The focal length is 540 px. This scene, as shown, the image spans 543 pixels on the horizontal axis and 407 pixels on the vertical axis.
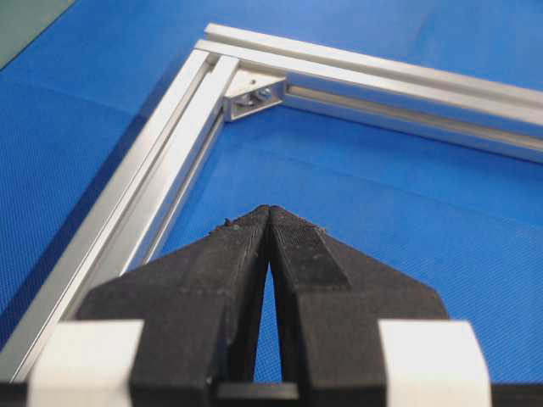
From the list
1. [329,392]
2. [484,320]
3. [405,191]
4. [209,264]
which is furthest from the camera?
[405,191]

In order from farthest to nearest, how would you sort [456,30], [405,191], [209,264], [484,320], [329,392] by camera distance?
1. [456,30]
2. [405,191]
3. [484,320]
4. [209,264]
5. [329,392]

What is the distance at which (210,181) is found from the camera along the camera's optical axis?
229 millimetres

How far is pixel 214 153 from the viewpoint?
24.0 cm

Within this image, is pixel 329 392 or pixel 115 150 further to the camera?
pixel 115 150

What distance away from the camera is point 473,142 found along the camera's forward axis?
9.42 inches

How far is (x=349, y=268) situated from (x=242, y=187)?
14.1cm

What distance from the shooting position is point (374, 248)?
0.211 metres

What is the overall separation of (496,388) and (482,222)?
0.171 meters

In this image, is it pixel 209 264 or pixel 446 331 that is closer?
pixel 446 331

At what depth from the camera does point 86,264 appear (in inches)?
7.41

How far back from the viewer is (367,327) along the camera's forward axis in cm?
6.7

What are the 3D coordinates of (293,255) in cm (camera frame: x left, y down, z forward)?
(-0.6, 1.0, 9.9)

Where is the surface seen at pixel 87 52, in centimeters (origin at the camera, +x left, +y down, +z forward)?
(9.3, -7.9, 28.9)

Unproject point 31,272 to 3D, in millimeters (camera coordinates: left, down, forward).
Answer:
(88, 28, 206)

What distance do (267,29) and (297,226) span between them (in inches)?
7.82

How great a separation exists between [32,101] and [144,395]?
238 millimetres

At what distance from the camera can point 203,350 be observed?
6.4cm

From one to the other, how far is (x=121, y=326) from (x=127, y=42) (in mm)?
255

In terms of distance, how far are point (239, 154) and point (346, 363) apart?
18.3 cm

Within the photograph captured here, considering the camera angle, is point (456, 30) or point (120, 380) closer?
point (120, 380)

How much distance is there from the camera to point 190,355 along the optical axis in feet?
0.206

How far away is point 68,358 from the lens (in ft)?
0.205
